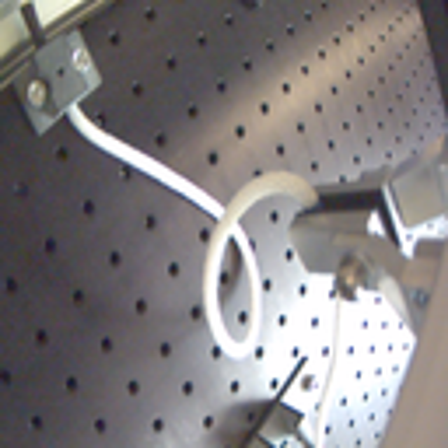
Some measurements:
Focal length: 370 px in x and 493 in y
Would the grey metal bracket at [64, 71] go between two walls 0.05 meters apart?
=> yes
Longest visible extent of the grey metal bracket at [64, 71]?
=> 0.036 meters
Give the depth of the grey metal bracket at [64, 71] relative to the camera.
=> 0.155 meters
